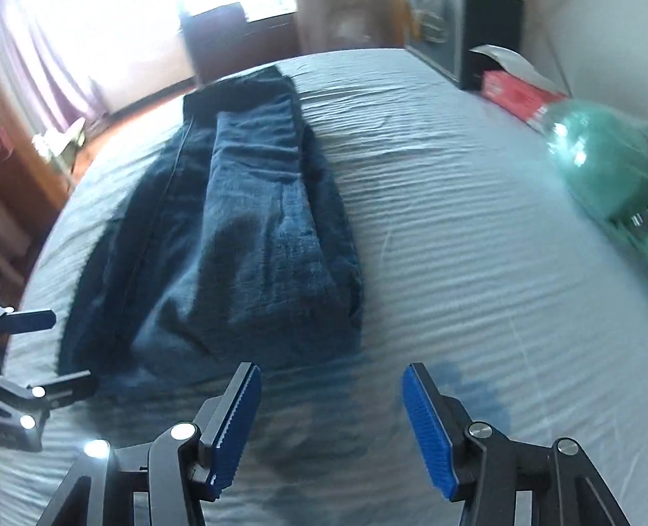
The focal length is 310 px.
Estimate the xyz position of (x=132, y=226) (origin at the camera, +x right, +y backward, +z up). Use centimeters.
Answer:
(-17.2, -24.4, 3.5)

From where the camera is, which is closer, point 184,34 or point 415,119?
point 415,119

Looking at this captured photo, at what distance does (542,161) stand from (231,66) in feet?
5.44

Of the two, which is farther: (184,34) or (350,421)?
(184,34)

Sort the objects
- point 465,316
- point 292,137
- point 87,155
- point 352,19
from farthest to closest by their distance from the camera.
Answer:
point 87,155 → point 352,19 → point 292,137 → point 465,316

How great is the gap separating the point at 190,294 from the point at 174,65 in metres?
4.15

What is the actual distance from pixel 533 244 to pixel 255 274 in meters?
0.21

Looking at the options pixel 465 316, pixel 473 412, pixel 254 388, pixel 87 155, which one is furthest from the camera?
pixel 87 155

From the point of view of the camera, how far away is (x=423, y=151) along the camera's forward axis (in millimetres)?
308

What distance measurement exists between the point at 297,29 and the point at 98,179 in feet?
4.52

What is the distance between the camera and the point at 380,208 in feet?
0.85

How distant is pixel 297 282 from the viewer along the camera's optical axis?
0.16 m

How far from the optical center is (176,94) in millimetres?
3138

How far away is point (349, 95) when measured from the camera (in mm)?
427

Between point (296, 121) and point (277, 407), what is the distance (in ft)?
0.89

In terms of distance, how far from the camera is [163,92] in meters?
3.19

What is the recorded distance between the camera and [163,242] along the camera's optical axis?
0.808 ft

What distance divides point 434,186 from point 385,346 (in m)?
0.16

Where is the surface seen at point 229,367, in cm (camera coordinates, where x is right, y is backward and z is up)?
(-5.7, -17.6, -6.2)

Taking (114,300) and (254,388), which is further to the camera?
(114,300)

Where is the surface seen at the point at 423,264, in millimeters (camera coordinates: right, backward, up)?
(72, -219, 0)

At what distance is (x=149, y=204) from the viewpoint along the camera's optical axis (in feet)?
0.85

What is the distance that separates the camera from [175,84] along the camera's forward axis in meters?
3.17
